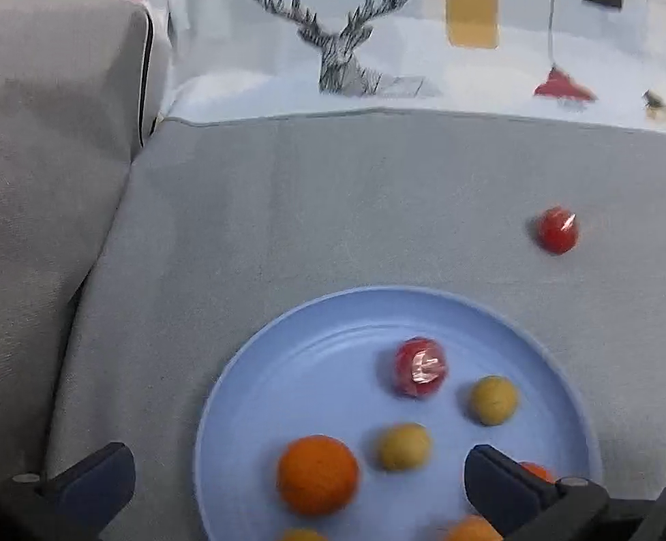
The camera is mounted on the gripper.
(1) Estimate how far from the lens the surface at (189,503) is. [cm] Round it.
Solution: 22
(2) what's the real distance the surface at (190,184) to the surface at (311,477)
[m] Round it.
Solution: 0.26
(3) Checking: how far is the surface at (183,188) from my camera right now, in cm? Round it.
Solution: 39
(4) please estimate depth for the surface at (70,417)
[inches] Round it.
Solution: 9
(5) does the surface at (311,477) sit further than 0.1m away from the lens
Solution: Yes
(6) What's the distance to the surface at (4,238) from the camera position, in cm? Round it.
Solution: 20
